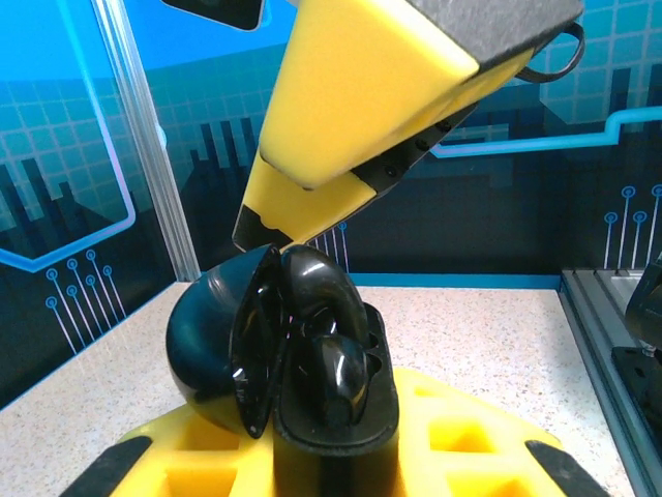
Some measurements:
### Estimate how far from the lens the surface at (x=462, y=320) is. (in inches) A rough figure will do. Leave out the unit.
22

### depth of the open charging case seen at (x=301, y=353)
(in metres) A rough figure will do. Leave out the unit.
0.06

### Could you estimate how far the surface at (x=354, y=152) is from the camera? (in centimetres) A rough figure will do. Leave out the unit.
8

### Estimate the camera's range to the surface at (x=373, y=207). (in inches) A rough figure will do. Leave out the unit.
28

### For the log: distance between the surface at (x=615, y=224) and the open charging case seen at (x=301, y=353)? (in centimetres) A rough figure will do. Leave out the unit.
69

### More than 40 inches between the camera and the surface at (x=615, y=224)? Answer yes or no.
no

